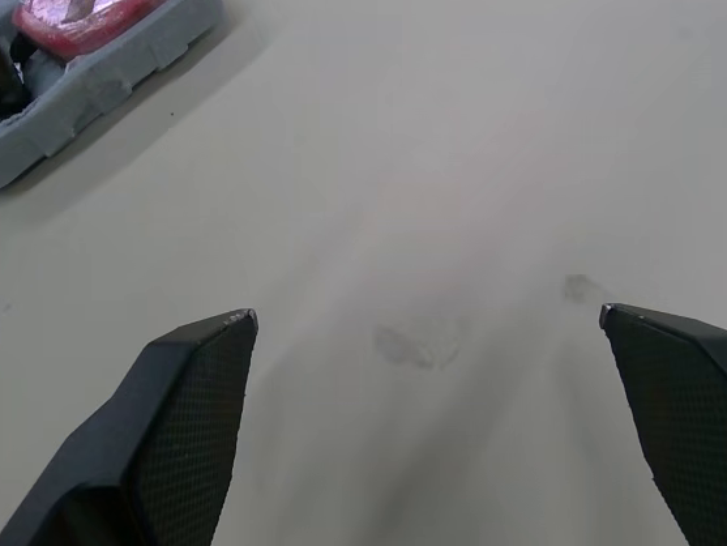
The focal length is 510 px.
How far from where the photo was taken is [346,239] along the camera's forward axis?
0.152 meters

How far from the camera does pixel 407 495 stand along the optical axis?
114 mm

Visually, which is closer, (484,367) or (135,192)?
(484,367)

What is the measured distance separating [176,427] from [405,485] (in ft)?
0.221

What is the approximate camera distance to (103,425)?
61mm

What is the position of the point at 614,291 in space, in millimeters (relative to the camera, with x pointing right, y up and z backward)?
(66, -5, -131)

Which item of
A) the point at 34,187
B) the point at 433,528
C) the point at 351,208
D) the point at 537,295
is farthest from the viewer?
the point at 34,187

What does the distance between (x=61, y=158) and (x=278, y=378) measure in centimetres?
12.1

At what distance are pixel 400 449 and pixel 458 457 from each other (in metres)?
0.014

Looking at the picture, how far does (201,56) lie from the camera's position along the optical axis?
20.0 centimetres

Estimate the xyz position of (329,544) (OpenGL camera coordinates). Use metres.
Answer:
(-0.007, -0.058, -0.109)

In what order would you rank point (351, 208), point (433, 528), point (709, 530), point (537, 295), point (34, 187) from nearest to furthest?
point (709, 530) → point (433, 528) → point (537, 295) → point (351, 208) → point (34, 187)

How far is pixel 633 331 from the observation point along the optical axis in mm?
88

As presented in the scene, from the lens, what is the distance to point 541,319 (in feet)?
0.431

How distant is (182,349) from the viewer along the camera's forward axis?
0.073 metres

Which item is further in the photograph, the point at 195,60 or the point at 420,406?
the point at 195,60

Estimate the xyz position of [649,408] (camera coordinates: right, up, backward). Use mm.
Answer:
(48, -23, -83)

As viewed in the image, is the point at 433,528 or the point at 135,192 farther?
the point at 135,192

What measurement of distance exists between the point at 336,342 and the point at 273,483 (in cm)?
3.8

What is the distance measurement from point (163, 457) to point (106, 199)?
0.136 meters

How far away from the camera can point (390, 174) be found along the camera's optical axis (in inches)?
6.36

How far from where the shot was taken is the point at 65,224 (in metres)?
0.170

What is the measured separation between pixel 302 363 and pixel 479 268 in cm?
5.5
